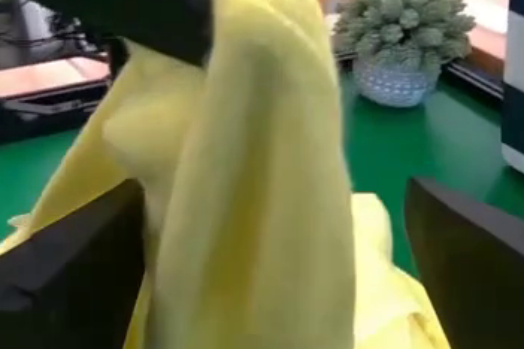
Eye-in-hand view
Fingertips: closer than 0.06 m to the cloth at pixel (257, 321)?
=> yes
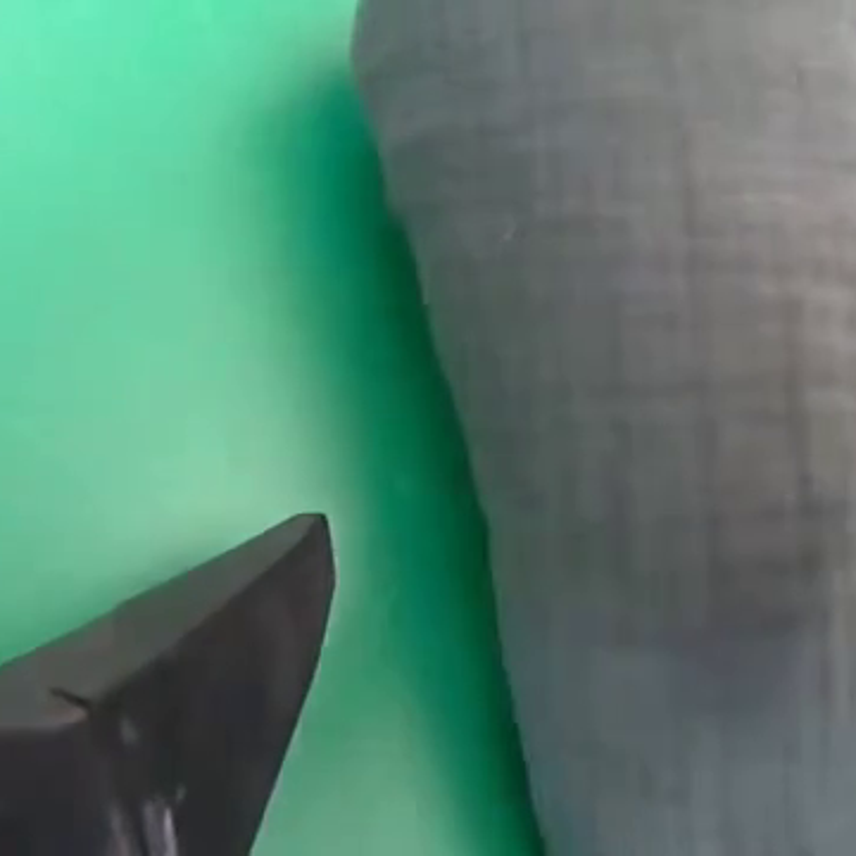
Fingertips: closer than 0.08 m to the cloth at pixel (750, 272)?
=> yes
